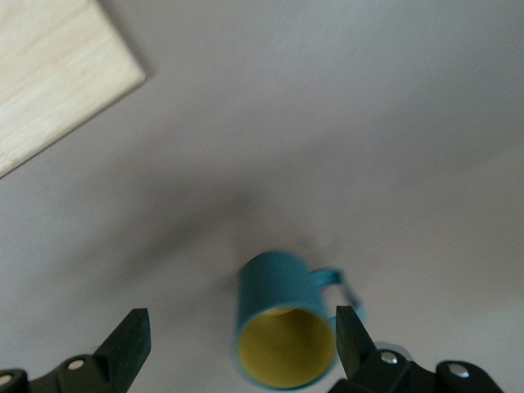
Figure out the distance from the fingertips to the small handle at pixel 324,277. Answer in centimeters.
16.6 centimeters.

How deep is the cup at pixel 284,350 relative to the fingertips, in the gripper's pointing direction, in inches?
3.5 inches.

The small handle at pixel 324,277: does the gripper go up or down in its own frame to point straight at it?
Down.

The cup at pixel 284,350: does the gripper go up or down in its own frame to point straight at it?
Down.

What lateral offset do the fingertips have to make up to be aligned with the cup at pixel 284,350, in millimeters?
Right by 28 millimeters.

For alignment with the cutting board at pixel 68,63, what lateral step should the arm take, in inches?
Left by 5.5 inches.

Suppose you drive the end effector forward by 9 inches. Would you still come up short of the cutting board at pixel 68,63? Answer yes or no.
No.

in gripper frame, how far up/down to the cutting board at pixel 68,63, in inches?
Up by 6.1 inches.

